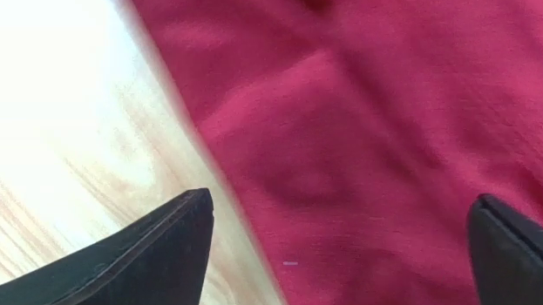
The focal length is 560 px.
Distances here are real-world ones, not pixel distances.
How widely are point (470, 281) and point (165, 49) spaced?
13.7 cm

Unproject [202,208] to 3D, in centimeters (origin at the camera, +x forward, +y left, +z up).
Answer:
(14.7, 1.7, -1.4)

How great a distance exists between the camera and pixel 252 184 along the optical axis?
0.631ft

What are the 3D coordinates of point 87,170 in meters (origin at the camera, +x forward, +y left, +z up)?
(0.189, 0.058, -0.006)

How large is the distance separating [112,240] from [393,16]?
0.121m

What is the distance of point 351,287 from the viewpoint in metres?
0.201

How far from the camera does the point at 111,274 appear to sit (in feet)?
0.311

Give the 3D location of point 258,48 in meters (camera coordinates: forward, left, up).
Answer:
(0.186, 0.004, 0.034)

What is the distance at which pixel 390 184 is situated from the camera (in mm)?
196

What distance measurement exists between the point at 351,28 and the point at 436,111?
42 millimetres

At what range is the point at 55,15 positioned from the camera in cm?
18.1

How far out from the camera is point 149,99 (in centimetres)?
18.7

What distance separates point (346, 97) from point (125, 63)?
7.2cm

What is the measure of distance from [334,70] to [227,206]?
0.058m

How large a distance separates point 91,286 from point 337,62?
121mm

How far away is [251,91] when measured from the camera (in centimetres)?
18.7

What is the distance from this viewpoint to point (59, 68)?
18.4 centimetres

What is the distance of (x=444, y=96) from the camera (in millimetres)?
193
